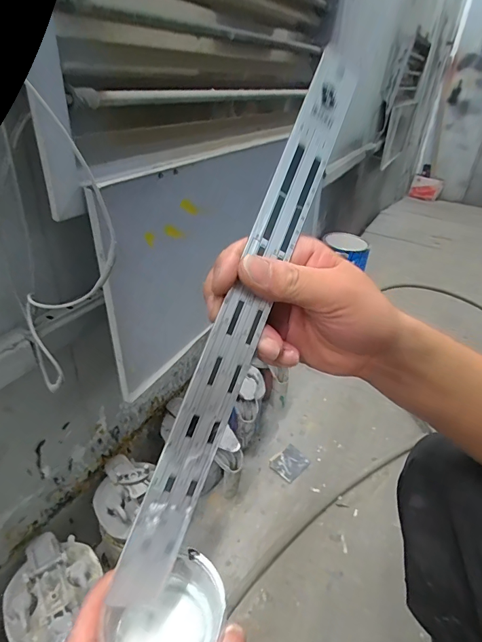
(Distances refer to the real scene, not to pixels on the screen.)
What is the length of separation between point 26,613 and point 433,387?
0.49 metres

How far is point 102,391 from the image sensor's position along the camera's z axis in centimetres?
52.7

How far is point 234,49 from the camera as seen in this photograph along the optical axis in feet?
1.58

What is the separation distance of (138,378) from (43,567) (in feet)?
0.84

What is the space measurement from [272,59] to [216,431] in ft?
1.69

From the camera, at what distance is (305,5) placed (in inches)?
19.85

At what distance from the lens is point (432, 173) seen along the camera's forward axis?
215.4 centimetres

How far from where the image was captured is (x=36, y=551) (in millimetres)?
482

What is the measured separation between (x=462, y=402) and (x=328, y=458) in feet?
1.88

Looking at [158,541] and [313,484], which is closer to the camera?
[158,541]

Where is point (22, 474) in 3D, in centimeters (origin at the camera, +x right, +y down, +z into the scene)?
(-25.4, 17.8, 45.2)

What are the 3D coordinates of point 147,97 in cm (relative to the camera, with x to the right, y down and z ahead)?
(-9.0, -21.6, 37.5)

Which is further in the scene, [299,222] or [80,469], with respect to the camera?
[80,469]

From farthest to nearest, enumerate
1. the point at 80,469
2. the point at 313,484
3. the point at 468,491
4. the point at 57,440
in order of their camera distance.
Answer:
the point at 313,484
the point at 80,469
the point at 57,440
the point at 468,491

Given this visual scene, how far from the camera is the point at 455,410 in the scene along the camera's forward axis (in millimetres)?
282

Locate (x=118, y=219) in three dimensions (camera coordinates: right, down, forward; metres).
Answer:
(-0.121, -0.100, 0.385)

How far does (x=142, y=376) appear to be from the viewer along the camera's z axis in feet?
1.55

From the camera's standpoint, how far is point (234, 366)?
0.750ft

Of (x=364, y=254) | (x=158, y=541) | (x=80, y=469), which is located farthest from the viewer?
(x=364, y=254)

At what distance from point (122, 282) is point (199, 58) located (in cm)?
28.0

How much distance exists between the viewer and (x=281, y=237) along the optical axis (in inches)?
9.43

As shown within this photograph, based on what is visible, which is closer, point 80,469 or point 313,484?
point 80,469

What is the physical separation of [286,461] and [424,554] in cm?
43.6
